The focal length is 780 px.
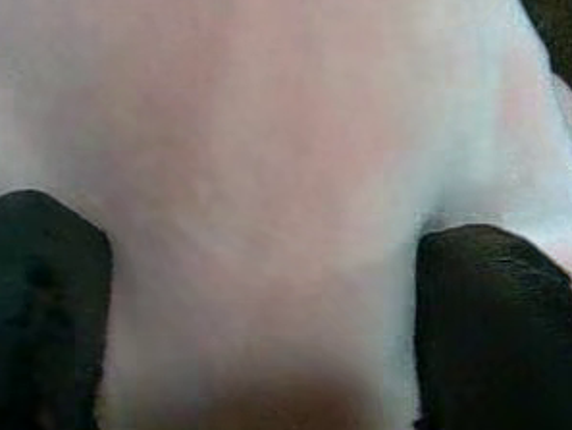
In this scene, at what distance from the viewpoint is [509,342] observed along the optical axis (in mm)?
76

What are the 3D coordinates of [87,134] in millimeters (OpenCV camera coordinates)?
(-24, -10, 92)

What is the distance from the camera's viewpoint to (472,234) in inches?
3.60

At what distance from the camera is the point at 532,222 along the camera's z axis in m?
0.10

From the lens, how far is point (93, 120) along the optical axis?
9.1cm

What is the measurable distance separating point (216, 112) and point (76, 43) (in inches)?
0.80

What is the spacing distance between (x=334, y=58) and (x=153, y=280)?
0.03 meters

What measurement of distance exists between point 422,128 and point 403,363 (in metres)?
0.03

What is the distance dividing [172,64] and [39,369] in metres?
0.04

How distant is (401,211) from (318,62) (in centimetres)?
1.9

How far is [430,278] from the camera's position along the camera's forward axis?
0.292ft

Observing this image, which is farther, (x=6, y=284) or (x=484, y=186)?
(x=484, y=186)

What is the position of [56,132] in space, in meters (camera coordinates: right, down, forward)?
(-0.028, -0.010, 0.094)

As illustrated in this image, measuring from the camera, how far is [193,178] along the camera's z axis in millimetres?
86

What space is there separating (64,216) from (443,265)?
43 mm

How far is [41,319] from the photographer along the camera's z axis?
0.07 metres

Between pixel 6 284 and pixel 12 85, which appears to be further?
pixel 12 85

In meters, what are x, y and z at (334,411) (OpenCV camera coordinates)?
(0.005, 0.022, 0.090)

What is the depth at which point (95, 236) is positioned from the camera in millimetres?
89

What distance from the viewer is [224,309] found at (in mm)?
88
